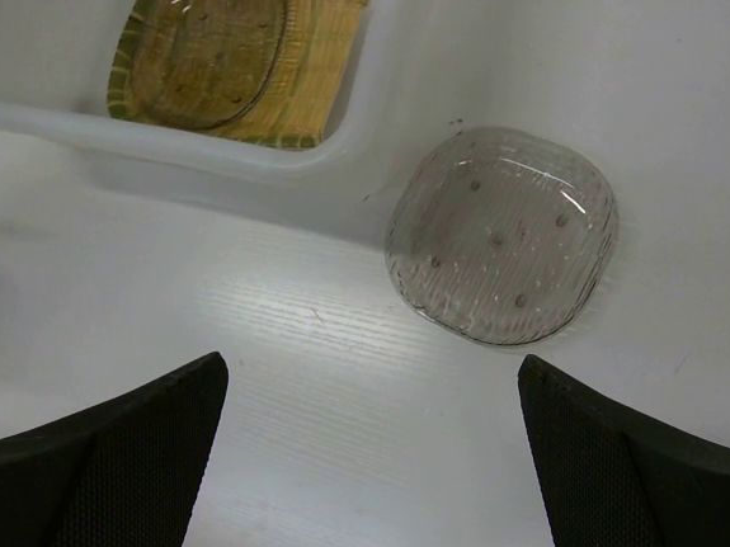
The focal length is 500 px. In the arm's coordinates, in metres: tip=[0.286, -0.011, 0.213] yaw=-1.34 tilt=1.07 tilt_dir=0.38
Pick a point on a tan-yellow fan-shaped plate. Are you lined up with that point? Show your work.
Tan-yellow fan-shaped plate: at (248, 70)
Going straight down, the gripper lands at: (458, 382)
Error right in the picture ≈ -0.167 m
Error up in the picture ≈ 0.252 m
Picture right, in the arm's axes = (cos(yaw), sin(yaw)) = (cos(-1.34), sin(-1.34)) = (0.229, -0.973)
Picture up, in the arm's axes = (-sin(yaw), cos(yaw)) = (0.973, 0.229)
Move = error right * picture right + error up * picture up = -0.167 * (0.229, -0.973) + 0.252 * (0.973, 0.229) = (0.207, 0.220) m
Target = tip + move = (0.286, -0.011) + (0.207, 0.220) = (0.493, 0.209) m
Length of the move = sqrt(0.207^2 + 0.220^2) = 0.302 m
Lined up (within 0.02 m)? 0.302 >= 0.02, so no
